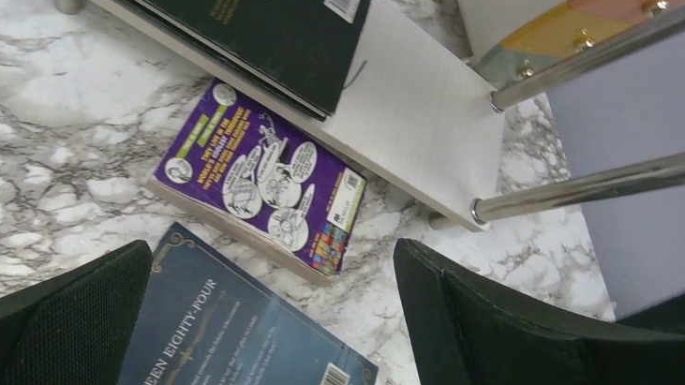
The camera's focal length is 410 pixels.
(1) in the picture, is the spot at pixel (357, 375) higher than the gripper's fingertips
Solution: No.
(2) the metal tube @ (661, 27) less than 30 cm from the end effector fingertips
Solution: No.
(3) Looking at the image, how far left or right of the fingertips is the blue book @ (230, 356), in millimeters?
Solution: Left 34 mm.
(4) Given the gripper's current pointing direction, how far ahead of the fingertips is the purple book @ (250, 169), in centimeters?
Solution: Approx. 18.3 cm.
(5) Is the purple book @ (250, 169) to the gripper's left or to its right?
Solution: Left.
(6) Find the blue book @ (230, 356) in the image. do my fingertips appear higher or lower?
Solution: Higher.
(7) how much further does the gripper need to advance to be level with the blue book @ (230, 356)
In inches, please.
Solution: Approx. 0.5 in.
